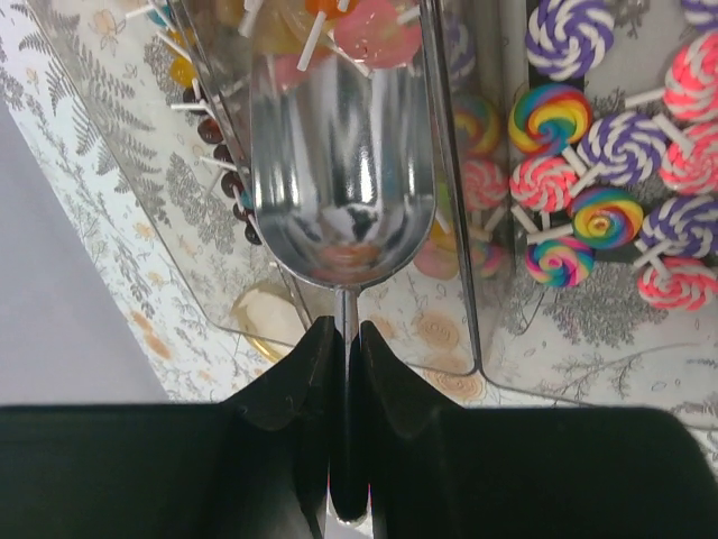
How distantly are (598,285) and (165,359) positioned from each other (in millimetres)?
464

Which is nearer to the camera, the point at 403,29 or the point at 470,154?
the point at 403,29

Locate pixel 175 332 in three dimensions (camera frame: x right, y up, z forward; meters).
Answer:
(-0.177, -0.060, 0.445)

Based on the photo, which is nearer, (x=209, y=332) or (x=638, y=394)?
(x=638, y=394)

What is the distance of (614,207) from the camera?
162mm

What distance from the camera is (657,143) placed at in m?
0.14

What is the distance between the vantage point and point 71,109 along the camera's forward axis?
297 millimetres

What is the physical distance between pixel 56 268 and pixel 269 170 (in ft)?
1.34

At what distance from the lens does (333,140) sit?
129mm

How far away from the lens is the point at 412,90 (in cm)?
12.7

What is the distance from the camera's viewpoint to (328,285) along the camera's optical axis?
0.13 m

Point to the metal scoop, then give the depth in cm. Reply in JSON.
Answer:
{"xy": [342, 168], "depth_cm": 12.9}

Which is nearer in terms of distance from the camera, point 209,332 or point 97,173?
point 97,173

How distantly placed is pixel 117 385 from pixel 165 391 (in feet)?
0.20

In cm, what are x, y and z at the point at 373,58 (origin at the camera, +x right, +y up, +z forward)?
(0.7, 6.2, 12.6)

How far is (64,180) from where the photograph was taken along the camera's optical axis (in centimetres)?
36.4

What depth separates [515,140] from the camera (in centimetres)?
16.5

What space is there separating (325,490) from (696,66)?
16.0 centimetres
